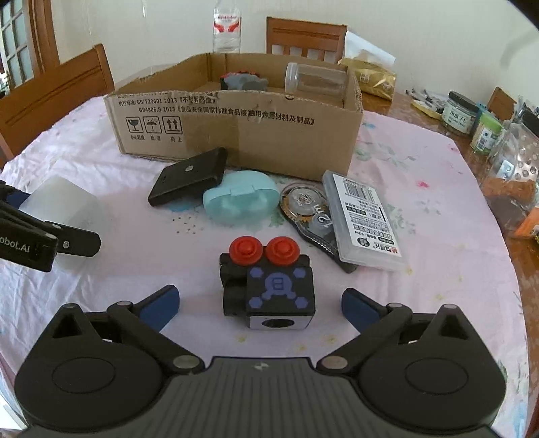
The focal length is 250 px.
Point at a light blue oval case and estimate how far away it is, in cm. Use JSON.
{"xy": [239, 200], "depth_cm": 17.9}
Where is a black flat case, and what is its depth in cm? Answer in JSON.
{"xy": [188, 178], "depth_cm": 19.0}
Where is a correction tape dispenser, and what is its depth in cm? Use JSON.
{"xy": [303, 209], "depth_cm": 18.7}
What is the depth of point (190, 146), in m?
0.223
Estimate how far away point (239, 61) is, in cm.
35.6
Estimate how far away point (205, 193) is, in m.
0.186
